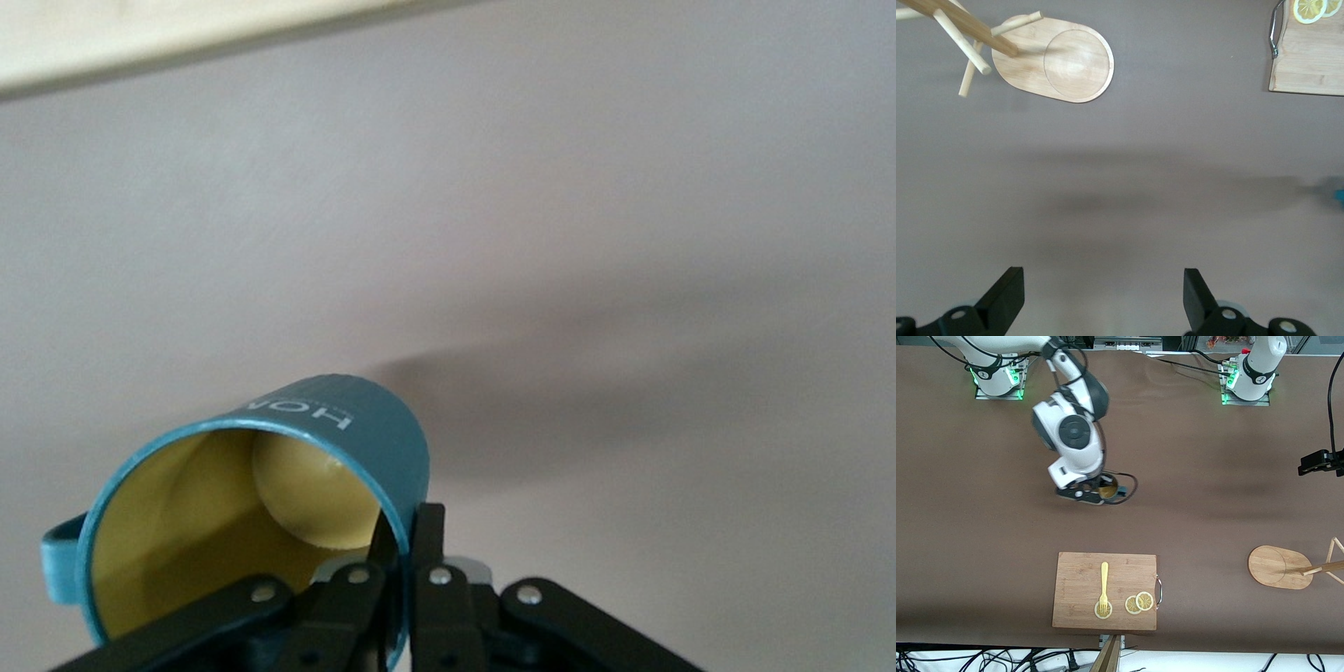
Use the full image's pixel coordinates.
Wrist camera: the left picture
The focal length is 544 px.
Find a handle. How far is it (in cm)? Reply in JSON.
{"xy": [61, 562], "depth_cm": 14.7}
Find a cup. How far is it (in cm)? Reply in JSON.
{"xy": [267, 478], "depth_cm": 21.7}
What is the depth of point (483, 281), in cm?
29.7
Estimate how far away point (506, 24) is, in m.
0.271
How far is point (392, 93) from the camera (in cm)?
27.7
